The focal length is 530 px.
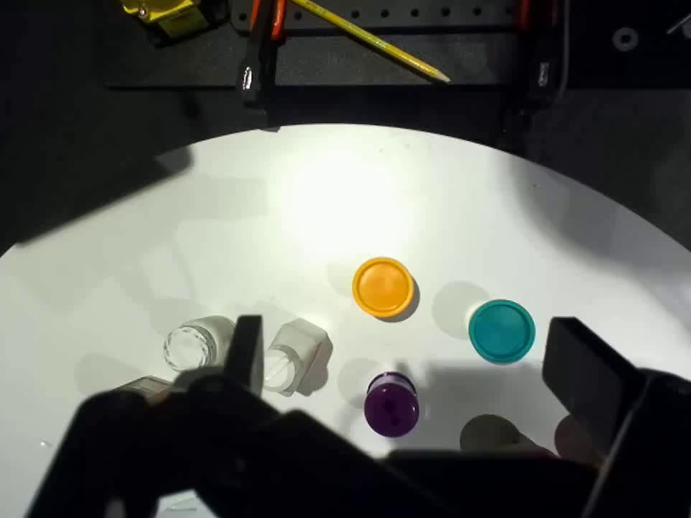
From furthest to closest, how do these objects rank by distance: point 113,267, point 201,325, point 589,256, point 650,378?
1. point 113,267
2. point 589,256
3. point 201,325
4. point 650,378

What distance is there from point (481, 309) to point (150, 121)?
3.905 feet

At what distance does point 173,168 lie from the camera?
525 mm

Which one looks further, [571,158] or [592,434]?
[571,158]

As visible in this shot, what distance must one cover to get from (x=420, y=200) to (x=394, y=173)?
0.114 feet

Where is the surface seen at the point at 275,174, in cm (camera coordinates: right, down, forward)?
(-6.9, -8.3, 51.4)

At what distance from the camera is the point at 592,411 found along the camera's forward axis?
0.14 m

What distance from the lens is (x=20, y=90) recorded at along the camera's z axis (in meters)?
1.42

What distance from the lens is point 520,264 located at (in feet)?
1.60

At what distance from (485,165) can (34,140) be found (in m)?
1.37

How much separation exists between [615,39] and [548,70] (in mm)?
69

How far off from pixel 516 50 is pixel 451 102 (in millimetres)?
86

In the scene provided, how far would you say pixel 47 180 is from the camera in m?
1.40

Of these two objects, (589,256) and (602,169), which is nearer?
(589,256)

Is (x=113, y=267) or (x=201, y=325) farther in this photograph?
(x=113, y=267)

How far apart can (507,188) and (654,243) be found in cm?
13.1

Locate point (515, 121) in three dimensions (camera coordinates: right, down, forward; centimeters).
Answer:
(15.3, -12.4, 49.0)

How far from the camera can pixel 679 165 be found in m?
1.18

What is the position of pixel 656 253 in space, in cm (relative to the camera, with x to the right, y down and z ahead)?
(26.6, -0.5, 47.5)

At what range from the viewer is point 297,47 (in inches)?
19.01

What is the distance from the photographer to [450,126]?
0.53m

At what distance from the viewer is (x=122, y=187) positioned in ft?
1.74

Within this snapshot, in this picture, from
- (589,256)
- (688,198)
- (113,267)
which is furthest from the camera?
(688,198)
